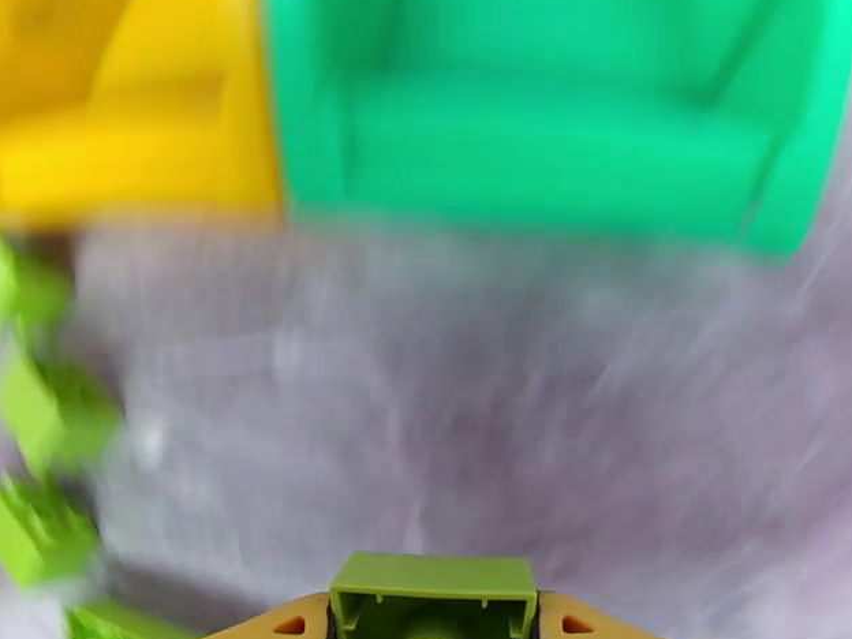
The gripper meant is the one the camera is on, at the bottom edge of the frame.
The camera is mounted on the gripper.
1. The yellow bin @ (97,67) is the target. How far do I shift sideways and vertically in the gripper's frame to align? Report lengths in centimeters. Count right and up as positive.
[-13.1, 9.7]
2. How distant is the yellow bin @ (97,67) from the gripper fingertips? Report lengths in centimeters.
22.1
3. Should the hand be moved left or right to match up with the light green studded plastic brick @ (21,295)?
left
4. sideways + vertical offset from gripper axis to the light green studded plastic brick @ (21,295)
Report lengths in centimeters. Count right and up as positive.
[-12.8, 3.0]
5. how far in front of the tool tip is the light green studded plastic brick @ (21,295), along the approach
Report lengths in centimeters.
7.6
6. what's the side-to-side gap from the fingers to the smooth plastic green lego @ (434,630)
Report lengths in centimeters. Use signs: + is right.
-0.1
